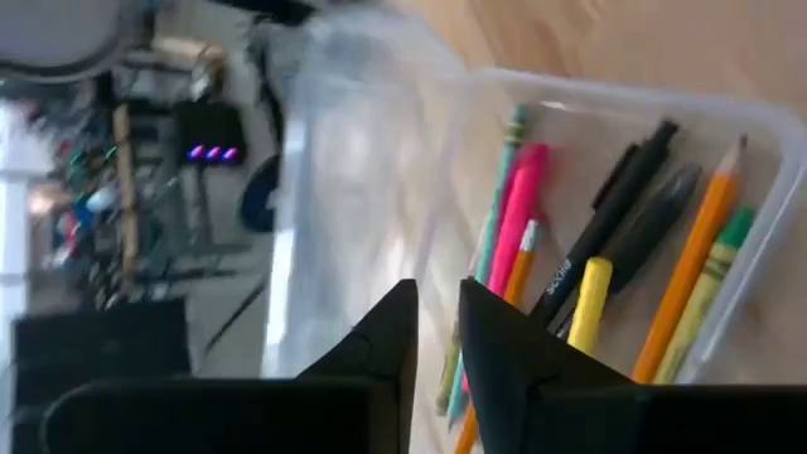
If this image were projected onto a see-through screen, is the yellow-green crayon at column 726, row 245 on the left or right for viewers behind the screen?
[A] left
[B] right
A

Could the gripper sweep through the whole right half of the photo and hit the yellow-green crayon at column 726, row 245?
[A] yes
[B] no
A

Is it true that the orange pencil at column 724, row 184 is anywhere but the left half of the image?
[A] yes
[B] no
A

